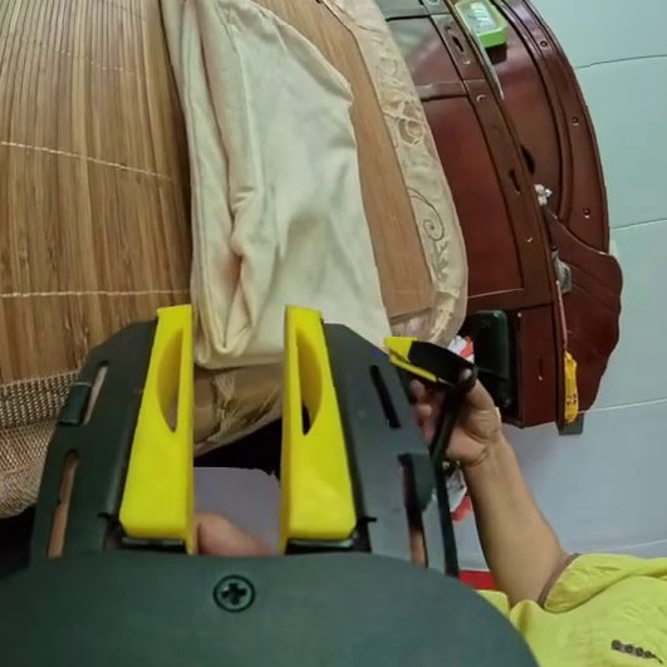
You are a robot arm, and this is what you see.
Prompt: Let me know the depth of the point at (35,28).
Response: about 0.138 metres

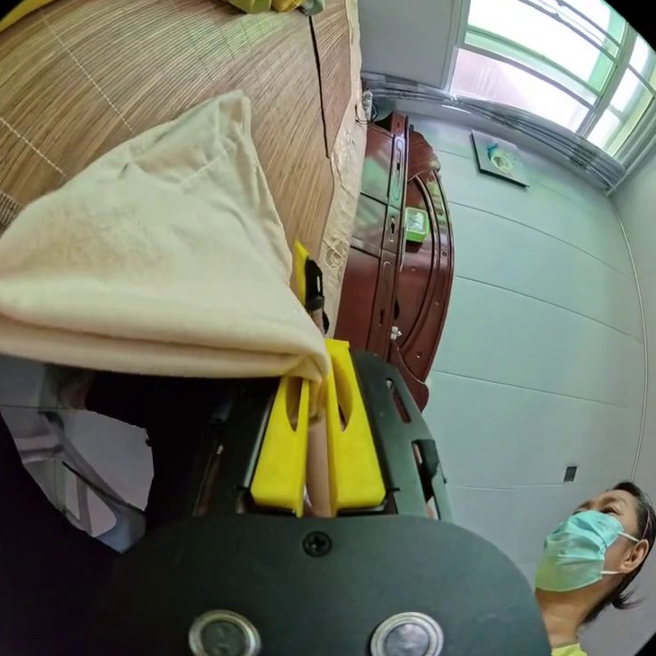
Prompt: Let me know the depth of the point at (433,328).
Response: about 1.779 metres

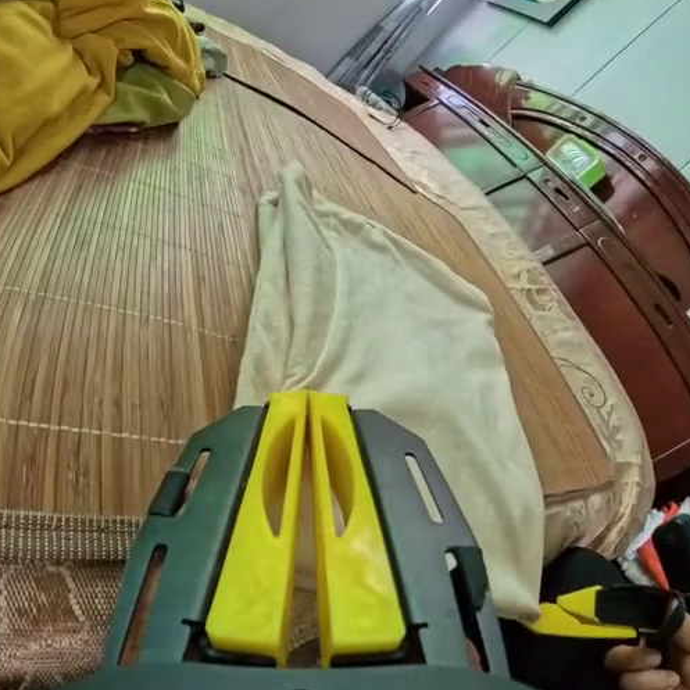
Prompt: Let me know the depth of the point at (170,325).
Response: about 0.270 metres

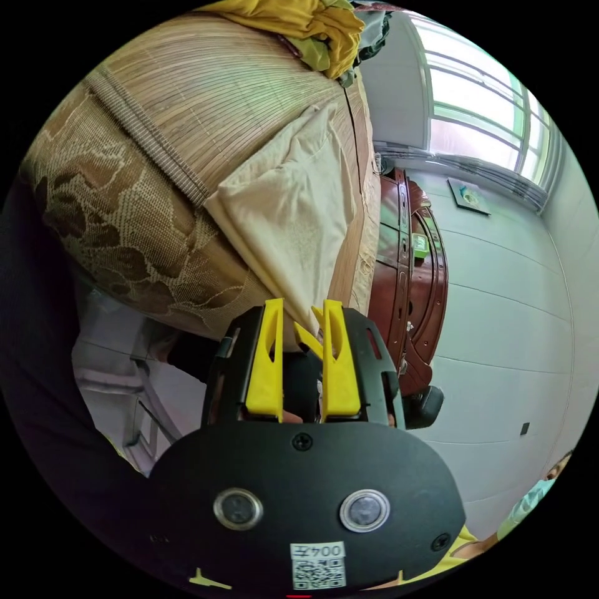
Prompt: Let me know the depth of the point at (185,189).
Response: about 0.115 metres

